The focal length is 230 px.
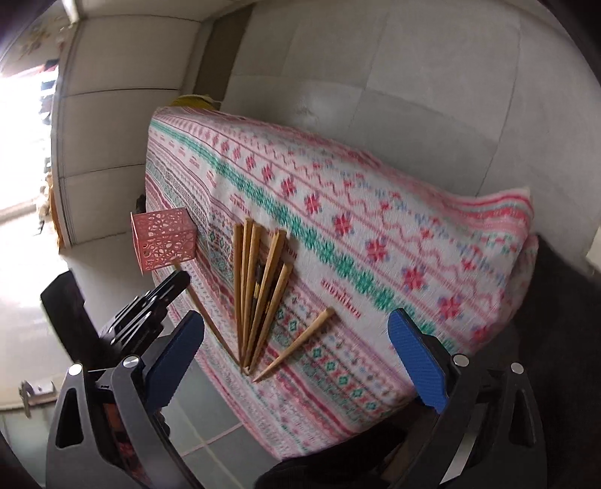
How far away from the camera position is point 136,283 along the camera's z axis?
0.832 meters

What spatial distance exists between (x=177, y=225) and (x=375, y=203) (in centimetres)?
29.3

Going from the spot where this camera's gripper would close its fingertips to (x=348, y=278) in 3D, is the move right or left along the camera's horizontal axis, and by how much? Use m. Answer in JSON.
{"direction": "right", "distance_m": 0.031}

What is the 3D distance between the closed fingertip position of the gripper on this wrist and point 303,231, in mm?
59

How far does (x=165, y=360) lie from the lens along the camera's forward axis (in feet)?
0.234

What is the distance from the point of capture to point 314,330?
0.575ft

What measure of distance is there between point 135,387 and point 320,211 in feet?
0.448

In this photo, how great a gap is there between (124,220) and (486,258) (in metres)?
1.411

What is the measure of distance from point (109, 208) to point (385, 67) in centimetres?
131.3

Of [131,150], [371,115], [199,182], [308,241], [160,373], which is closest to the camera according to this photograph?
[160,373]

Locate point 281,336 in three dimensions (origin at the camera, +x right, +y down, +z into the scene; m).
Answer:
(-0.015, 0.085, 0.216)

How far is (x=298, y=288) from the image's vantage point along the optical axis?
18.1 centimetres

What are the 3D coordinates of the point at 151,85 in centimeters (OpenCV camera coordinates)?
(-68.2, -76.2, 71.8)

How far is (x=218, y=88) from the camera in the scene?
743 millimetres

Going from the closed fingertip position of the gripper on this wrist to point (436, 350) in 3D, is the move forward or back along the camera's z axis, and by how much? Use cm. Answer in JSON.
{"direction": "back", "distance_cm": 5.7}

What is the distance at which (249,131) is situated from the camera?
0.679ft

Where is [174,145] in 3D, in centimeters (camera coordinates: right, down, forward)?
(-21.5, -18.3, 33.8)

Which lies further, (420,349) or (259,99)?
(259,99)

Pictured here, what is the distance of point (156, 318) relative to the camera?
0.585ft

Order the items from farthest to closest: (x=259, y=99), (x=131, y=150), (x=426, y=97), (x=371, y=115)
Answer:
(x=131, y=150) > (x=259, y=99) > (x=371, y=115) > (x=426, y=97)

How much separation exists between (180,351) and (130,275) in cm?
104.3

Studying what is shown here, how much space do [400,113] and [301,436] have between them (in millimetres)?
565

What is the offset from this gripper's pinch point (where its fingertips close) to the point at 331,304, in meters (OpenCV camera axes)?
(0.023, 0.002, 0.029)

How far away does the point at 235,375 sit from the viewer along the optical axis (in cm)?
35.6

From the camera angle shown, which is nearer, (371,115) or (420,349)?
(420,349)

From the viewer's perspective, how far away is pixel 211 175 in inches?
9.83

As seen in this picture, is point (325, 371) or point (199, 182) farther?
point (199, 182)
